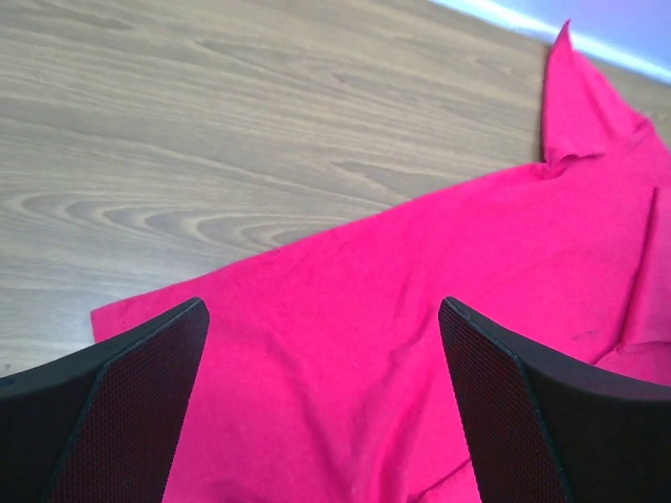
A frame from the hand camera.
Question: depth of point <327, 27>
(Unit: inches) Number only.
Answer: 15.7

Question: How far away does point <444, 377> sit from the point where this was shot, in inches? Number only.
Answer: 12.8

Question: How far do you reckon point <444, 377> is from point <118, 355>, in inches? Number only.
Answer: 10.9

Question: Guess how far point <336, 97> is from the lens. (Unit: inches) Number only.
Answer: 14.9

Question: In terms of depth, which comes first from the camera: point <327, 172> or point <118, 355>?
Answer: point <118, 355>

Question: I want to know how far point <336, 97> is from point <421, 234>. (Unit: inches) Number only.
Answer: 5.8

Question: What's the camera depth reading for point <355, 124>, in inches? Number only.
Answer: 14.8

